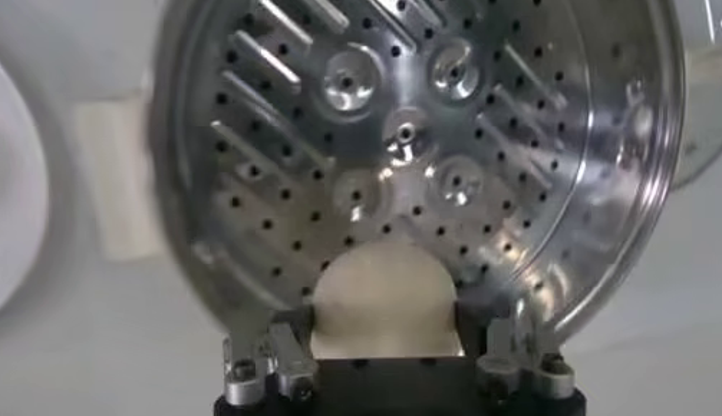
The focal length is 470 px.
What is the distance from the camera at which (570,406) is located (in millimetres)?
147

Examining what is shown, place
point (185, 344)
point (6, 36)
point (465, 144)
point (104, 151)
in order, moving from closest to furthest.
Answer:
point (104, 151) < point (465, 144) < point (6, 36) < point (185, 344)

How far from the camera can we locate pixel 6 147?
0.38 m

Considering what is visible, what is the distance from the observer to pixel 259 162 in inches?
11.78

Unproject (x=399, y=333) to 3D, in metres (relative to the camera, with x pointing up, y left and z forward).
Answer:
(-0.061, -0.019, 0.228)

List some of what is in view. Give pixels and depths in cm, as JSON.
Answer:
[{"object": "bun", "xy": [383, 297], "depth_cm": 23.2}]

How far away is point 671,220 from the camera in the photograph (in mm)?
593

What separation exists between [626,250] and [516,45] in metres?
0.15

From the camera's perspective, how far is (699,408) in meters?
0.48

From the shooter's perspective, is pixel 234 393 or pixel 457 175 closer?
pixel 234 393

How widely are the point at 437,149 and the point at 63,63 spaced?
1.015 feet

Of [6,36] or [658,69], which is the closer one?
[658,69]

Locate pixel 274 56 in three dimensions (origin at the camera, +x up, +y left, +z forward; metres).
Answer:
(0.092, 0.052, 0.290)

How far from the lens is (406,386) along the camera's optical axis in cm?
15.5

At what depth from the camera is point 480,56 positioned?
318mm

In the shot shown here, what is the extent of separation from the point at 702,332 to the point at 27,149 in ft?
2.66

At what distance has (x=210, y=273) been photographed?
0.26 m
